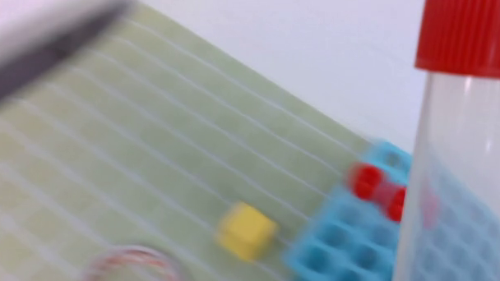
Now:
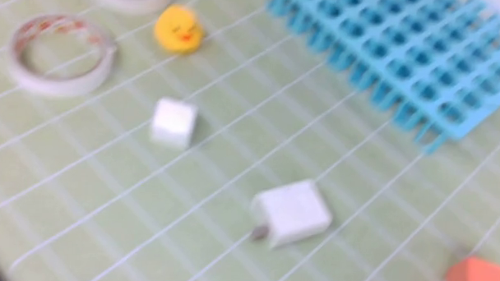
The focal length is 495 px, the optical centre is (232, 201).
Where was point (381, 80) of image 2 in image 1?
out of view
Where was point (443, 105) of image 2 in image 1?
out of view
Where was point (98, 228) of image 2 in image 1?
out of view
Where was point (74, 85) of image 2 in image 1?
out of view
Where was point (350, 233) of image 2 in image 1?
out of view
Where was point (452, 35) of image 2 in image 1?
out of view
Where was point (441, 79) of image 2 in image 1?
out of view
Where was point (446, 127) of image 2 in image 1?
out of view
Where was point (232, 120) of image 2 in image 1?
out of view
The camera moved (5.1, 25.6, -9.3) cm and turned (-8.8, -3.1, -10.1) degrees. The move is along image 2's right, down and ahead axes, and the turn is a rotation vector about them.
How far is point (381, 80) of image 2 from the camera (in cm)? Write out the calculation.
Same point in image 1: out of view, so can't triangulate
Depth by eye ≈ 49.5 cm
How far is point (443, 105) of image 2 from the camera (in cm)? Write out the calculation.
Same point in image 1: out of view, so can't triangulate
Depth by eye ≈ 48.5 cm
